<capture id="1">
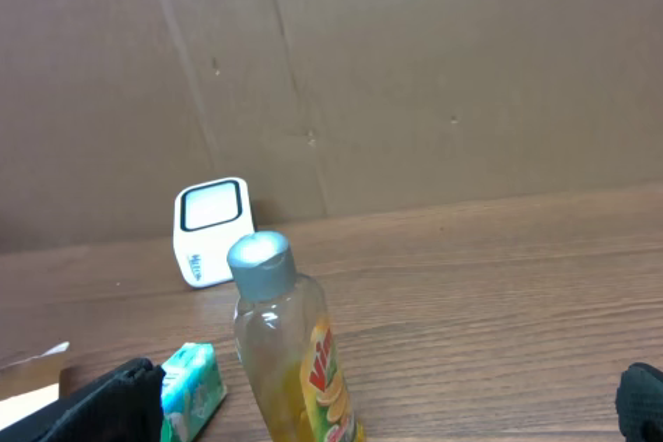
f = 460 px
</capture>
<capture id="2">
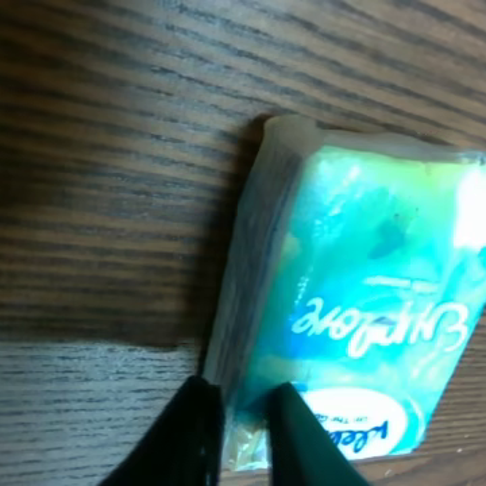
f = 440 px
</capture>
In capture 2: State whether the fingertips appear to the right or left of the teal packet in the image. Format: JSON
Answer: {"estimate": "left"}
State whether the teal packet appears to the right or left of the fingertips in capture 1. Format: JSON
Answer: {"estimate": "left"}
